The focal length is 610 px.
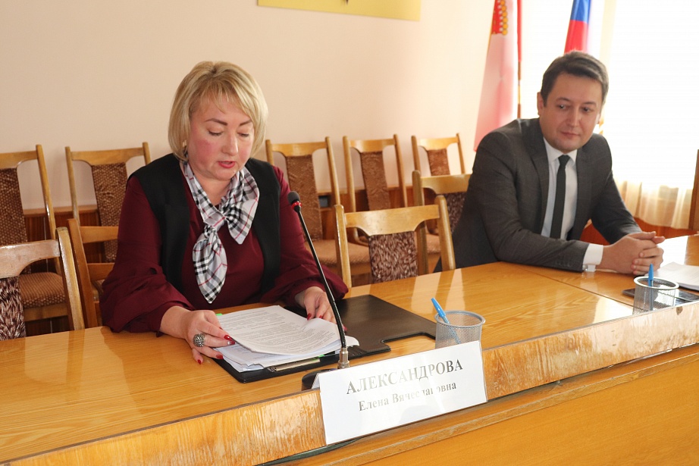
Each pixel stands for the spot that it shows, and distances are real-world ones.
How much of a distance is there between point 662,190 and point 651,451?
3007 mm

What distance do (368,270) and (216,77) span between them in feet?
5.89

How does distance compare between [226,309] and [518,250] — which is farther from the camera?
[518,250]

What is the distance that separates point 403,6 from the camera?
409 centimetres

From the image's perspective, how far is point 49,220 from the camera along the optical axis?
3076 millimetres

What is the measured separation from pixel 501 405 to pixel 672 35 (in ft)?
11.5

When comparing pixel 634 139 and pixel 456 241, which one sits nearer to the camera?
pixel 456 241

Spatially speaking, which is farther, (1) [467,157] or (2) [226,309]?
(1) [467,157]

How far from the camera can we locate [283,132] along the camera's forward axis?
3.81 metres

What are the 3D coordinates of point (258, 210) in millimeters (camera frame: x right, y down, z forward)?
(-260, -65, 1734)

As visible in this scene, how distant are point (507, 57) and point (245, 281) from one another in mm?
3075

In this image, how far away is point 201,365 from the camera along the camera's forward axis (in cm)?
120

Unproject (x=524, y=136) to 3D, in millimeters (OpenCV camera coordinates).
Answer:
(648, -360, 2254)

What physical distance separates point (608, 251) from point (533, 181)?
40 centimetres

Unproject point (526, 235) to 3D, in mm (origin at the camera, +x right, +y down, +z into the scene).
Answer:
(593, 8, 2037)

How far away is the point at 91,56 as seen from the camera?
322cm

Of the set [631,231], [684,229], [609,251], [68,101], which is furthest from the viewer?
[684,229]

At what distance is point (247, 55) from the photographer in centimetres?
363

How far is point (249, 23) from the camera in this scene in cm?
361

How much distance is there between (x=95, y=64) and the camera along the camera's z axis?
3238mm

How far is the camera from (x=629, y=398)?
3.92ft

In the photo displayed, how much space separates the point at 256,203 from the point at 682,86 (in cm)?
311

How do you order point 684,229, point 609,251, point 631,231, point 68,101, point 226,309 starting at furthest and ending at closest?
point 684,229
point 68,101
point 631,231
point 609,251
point 226,309
